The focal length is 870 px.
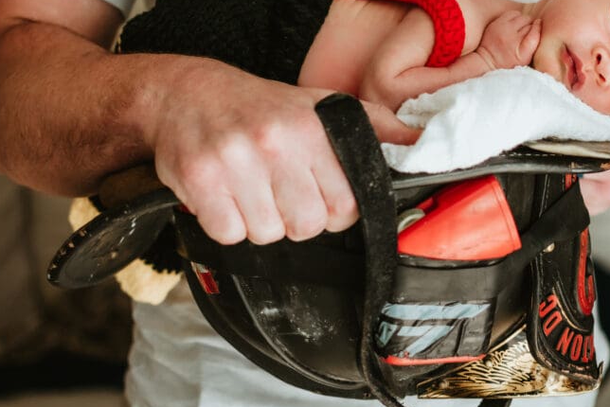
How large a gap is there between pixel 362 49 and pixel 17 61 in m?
0.32

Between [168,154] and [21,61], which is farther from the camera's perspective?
[21,61]

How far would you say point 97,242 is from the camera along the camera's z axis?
0.66m

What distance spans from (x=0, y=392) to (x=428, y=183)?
1.94 metres

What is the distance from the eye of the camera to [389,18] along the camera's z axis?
2.60 feet

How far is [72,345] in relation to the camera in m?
2.40

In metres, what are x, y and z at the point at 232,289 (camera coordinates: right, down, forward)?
(-0.06, 0.07, 0.71)

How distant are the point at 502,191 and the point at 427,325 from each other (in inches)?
4.6

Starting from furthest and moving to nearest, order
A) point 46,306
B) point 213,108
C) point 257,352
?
point 46,306, point 257,352, point 213,108

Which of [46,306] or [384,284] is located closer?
[384,284]

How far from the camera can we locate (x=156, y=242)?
0.83 meters

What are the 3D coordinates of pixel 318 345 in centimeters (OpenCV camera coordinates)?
(1, 11, 70)

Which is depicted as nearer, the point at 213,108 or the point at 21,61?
the point at 213,108

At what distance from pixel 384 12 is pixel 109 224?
1.10 ft

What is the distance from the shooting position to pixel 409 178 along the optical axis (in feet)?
1.97

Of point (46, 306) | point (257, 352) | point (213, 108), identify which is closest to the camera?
point (213, 108)

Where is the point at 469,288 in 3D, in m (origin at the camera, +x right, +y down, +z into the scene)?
(0.12, 0.06, 0.65)

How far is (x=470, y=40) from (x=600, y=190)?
0.27m

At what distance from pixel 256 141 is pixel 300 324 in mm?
192

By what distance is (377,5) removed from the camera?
2.63ft

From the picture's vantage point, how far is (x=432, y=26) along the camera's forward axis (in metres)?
0.74

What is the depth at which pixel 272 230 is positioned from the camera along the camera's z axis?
589 mm

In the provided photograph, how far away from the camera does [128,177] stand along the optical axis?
0.73 metres
